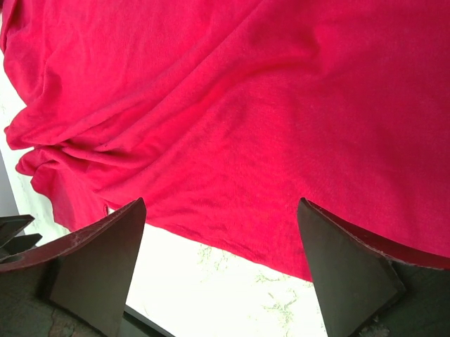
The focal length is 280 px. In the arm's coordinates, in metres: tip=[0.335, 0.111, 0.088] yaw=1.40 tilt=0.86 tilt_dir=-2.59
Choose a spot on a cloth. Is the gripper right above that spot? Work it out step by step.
Cloth: pixel (223, 111)
Where the gripper would land: (282, 175)
Error right in the image ~ -0.046 m
Error up in the image ~ 0.047 m
Image right, in the arm's axes = (cos(yaw), sin(yaw)) = (cos(1.40), sin(1.40)) = (0.170, 0.985)
Image up, in the arm's axes = (-sin(yaw), cos(yaw)) = (-0.985, 0.170)
Move = error right * image right + error up * image up = -0.046 * (0.170, 0.985) + 0.047 * (-0.985, 0.170) = (-0.054, -0.037) m
New position = tip + move = (0.335, 0.111) + (-0.054, -0.037) = (0.281, 0.074) m
Length of the move = sqrt((-0.054)**2 + (-0.037)**2) = 0.065 m
Lined up (within 0.02 m)? 0.065 >= 0.02, so no
